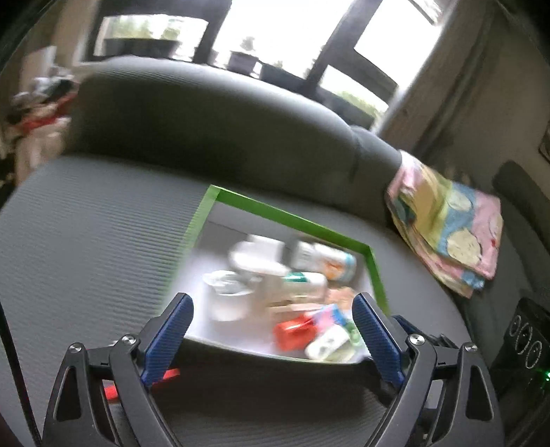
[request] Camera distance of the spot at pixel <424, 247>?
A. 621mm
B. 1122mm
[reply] A
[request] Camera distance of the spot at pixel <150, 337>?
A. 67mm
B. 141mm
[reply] A
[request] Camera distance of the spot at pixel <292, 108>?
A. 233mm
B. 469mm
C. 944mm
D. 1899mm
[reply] B
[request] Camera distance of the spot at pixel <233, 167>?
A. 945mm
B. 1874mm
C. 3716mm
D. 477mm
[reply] D
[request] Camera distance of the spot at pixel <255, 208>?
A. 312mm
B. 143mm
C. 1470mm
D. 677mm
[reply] A
